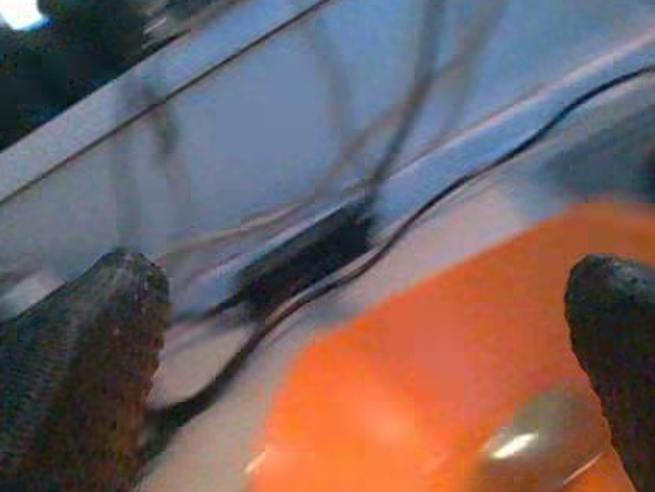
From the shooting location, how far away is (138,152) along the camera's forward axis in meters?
0.56

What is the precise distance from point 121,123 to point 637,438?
0.53 m

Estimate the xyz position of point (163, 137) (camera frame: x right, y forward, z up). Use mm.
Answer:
(-147, 559, 97)

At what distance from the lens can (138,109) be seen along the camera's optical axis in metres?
0.54

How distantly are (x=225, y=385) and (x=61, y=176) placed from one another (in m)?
0.27

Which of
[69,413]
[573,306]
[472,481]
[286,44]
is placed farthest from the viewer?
[286,44]

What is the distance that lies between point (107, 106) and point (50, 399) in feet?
1.71

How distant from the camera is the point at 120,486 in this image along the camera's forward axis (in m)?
0.08

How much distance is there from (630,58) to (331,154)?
0.27m

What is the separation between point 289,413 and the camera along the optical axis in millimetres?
280

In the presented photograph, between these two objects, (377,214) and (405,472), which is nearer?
(405,472)

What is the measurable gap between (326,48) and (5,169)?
1.040 feet

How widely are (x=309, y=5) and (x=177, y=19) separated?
106 mm

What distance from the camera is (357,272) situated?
1.683 ft

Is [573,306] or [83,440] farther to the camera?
[573,306]

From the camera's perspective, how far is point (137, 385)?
86 millimetres

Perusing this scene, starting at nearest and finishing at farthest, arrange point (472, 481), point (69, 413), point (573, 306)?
point (69, 413)
point (573, 306)
point (472, 481)

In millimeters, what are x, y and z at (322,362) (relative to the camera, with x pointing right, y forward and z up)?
(-3, 301, -56)

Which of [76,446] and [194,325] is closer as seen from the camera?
[76,446]

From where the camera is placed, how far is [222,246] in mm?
594

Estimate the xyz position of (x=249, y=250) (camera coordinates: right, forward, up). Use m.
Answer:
(-0.075, 0.594, -0.005)

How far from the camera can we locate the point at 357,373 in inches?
11.72

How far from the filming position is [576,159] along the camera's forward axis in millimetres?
481
